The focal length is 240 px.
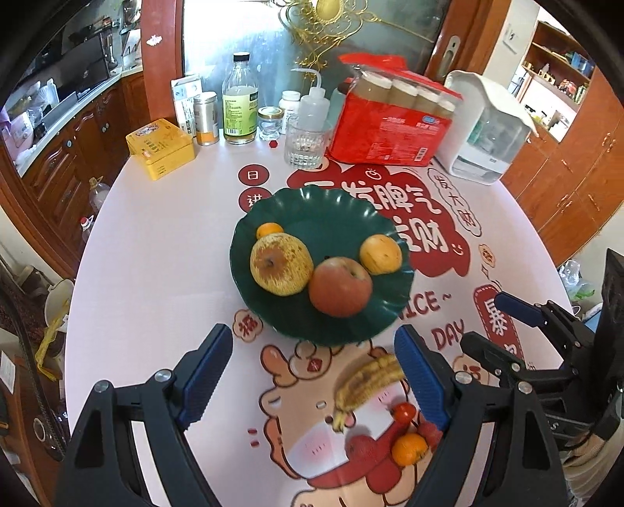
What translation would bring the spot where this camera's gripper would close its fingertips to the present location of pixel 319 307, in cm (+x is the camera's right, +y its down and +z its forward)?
(1.0, 1.2, 12.6)

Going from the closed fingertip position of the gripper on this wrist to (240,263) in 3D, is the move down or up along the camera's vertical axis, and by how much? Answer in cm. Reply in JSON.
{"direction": "up", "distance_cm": 3.6}

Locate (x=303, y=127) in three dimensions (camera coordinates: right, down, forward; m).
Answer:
(-0.015, -0.285, 0.443)

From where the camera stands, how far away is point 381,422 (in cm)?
22.4

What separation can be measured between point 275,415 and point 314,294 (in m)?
0.139

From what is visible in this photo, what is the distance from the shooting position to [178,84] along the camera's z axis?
0.340 meters

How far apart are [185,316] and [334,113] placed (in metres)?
0.452

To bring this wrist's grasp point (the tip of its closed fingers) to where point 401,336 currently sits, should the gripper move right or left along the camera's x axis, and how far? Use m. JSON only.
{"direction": "right", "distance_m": 0.044}

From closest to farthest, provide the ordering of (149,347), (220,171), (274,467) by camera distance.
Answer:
(274,467), (149,347), (220,171)

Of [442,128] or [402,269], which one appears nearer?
[402,269]

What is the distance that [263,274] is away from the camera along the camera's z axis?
0.819 feet

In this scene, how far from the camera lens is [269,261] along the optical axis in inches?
9.74

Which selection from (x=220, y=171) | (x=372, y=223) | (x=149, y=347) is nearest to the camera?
(x=149, y=347)

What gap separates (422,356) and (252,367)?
20.2cm

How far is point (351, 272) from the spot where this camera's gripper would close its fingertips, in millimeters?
130

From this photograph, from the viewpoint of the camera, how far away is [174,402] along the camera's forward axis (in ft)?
0.205

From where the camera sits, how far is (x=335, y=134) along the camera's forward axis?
0.410m

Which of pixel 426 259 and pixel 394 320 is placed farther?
pixel 426 259

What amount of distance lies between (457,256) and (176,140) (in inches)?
22.46

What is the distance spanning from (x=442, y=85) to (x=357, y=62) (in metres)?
0.222

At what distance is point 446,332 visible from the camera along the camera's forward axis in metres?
0.296

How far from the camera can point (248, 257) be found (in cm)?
28.5

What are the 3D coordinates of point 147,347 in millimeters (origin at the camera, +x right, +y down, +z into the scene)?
(-192, 98, 222)

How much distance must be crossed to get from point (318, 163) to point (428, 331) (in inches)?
13.70

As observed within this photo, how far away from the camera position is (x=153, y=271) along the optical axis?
0.273 metres

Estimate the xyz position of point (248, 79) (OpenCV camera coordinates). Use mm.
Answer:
(-118, -354, 347)

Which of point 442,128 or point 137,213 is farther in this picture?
point 442,128
